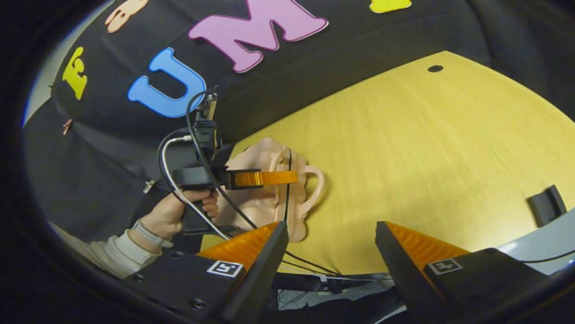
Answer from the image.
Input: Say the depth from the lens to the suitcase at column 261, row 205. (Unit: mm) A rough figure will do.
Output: 384
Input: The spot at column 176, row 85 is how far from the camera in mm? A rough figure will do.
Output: 630
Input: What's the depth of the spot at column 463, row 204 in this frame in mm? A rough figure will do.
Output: 220
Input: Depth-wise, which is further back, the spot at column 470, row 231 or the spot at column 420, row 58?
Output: spot at column 420, row 58
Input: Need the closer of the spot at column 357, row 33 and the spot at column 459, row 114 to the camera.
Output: spot at column 459, row 114
